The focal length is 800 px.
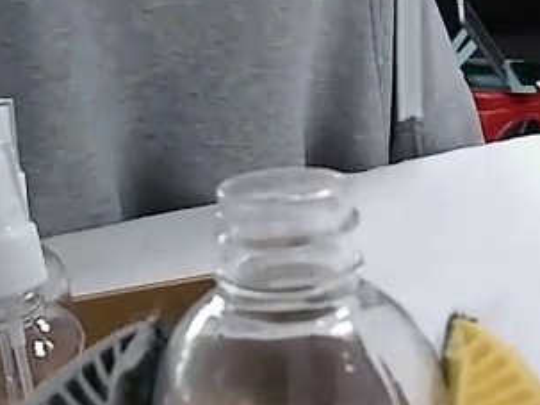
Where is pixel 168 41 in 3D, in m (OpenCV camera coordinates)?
(-0.061, -0.096, 0.479)

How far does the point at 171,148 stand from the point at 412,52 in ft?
0.57

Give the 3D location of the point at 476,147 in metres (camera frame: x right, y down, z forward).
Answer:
(0.157, -0.042, 0.612)

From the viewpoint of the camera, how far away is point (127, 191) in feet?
1.71

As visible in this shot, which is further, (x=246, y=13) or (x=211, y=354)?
(x=246, y=13)

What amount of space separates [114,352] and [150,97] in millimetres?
394

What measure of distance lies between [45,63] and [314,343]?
38.7 centimetres

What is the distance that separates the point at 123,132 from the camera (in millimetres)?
498

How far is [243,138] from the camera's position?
0.52m

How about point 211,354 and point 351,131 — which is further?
point 351,131

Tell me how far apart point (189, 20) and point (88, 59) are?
0.07 m

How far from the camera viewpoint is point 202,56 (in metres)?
0.49

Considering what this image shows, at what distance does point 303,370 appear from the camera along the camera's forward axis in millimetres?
106

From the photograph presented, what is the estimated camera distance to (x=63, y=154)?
1.586 ft

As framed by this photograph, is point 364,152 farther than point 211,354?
Yes

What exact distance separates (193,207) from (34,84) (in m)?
0.14

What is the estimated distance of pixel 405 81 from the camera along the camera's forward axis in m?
0.55

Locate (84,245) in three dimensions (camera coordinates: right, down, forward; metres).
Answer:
(-0.117, 0.027, 0.505)

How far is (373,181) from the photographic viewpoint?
570mm

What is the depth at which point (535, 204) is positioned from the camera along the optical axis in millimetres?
523

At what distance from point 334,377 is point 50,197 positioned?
1.357 ft
